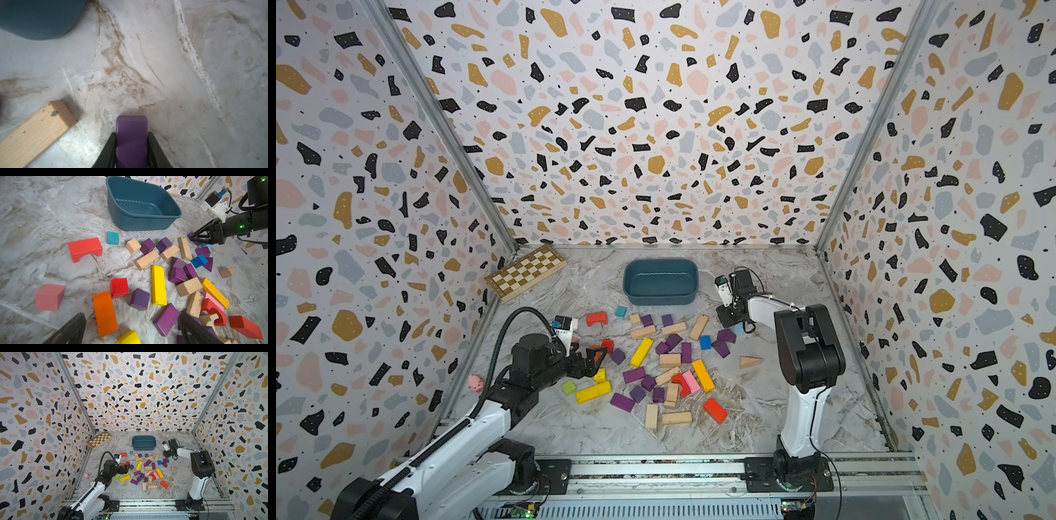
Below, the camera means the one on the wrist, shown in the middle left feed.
1. how much left or right till im lined up with the orange block seen at (104, 314)
Measure in inches. Tell me briefly.
1.7 in left, roughly.
2. Ignoring left-right and up-down, how far ahead of the fingers along the gripper's pointing direction is the orange block seen at (104, 314)? Measure in inches. Tell me briefly.
Roughly 1.4 in ahead of the tips.
